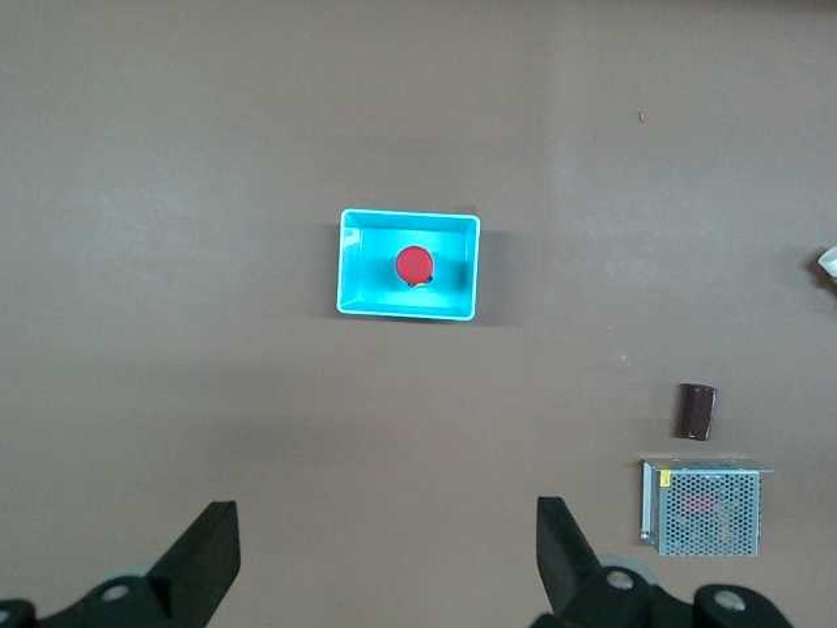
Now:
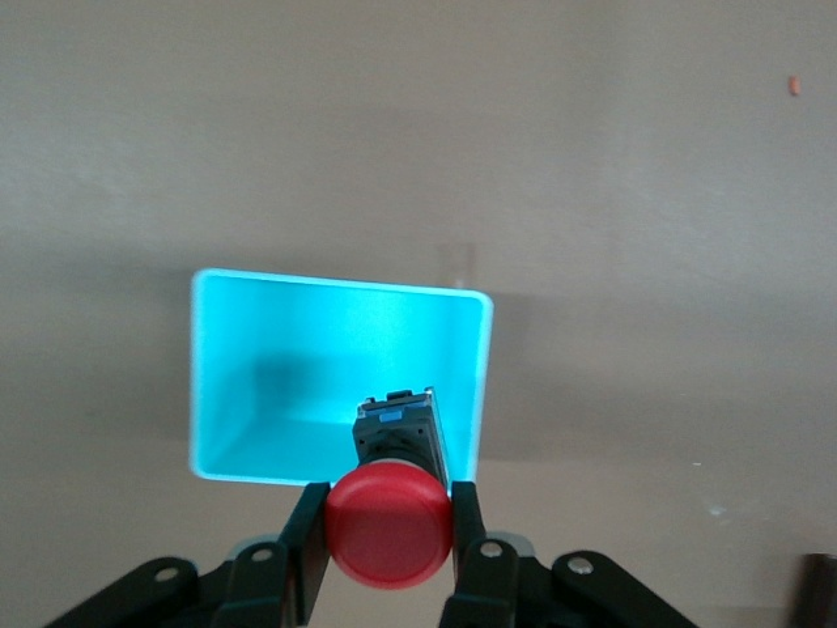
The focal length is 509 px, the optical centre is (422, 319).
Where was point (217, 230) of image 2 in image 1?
[340, 202]
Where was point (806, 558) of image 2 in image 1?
[682, 386]
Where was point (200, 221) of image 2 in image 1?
[332, 198]
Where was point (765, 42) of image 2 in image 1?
[623, 95]
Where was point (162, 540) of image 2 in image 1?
[305, 377]
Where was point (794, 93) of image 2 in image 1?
[642, 120]
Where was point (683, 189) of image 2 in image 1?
[586, 171]
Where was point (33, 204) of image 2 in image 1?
[248, 192]
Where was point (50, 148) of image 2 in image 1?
[259, 164]
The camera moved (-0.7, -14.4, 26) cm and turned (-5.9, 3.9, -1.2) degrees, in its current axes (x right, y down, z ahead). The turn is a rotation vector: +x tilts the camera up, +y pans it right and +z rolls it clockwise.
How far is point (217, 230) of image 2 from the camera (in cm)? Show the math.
Same point in image 1: (340, 202)
Lens distortion: small
With the camera's turn undone = (340, 202) rotated by (5.9, -3.9, 1.2) degrees = (304, 141)
Parallax in y = 141 - 230 = -89 px
Pixels from centre = 141 - 319 = -178 px
Depth = (focal length * move down - pixels from centre * move ahead) / parallax = (509 * (-14.4) - (-178) * 26) / (-89) = (-7329.6 - (-4628)) / (-89) = -2701.6 / (-89) = 30.4 cm
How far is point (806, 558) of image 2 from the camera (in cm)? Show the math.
Same point in image 1: (682, 386)
Lens distortion: small
With the camera's turn undone = (682, 386) rotated by (5.9, -3.9, 1.2) degrees = (637, 337)
Parallax in y = 337 - 558 = -221 px
Pixels from centre = 337 - 319 = 18 px
Depth = (focal length * move down - pixels from centre * move ahead) / parallax = (509 * (-14.4) - 18 * 26) / (-221) = (-7329.6 - 468) / (-221) = -7797.6 / (-221) = 35.3 cm
